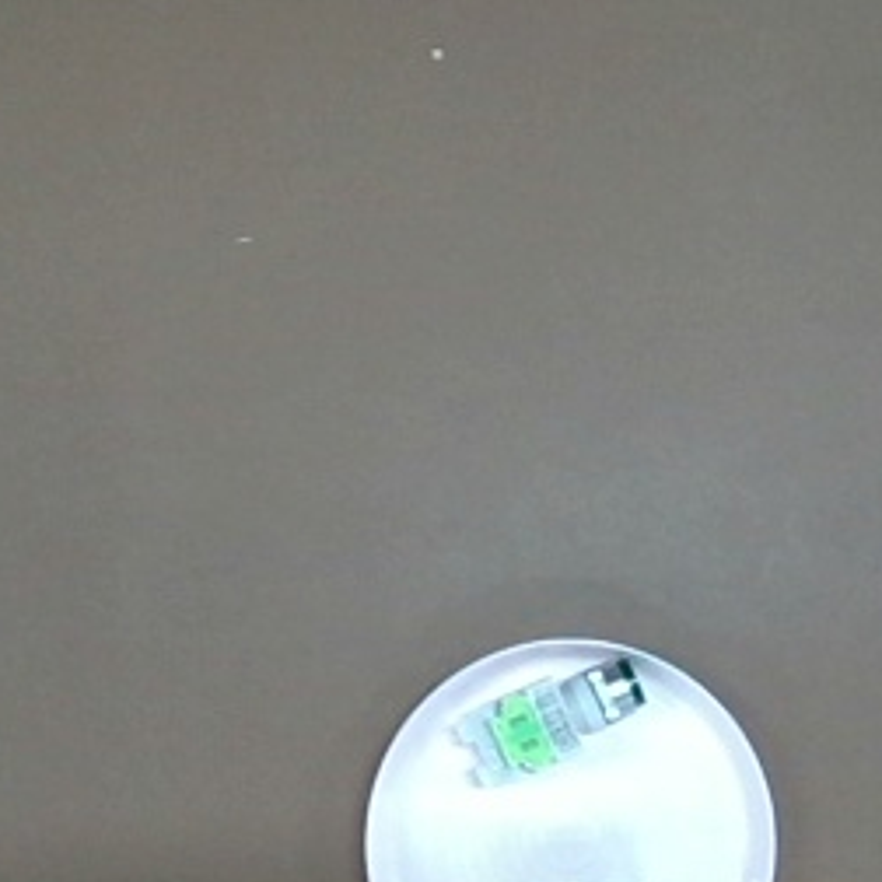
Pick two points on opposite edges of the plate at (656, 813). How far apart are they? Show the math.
Physical size ≈ 18.3 cm
Opposite edges: (369, 845), (775, 845)
Apparent size = 775 − 369 = 406 px
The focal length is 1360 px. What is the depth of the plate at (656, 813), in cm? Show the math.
Depth = focal length × physical size / apparent size = 1360 × 18.3 / 406 = 61.3 cm
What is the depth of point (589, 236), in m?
0.64
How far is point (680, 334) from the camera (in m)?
0.64
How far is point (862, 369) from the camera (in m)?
0.64
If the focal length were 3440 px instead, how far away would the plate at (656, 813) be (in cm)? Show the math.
Depth = focal length × physical size / apparent size = 3440 × 18.3 / 406 = 155.1 cm
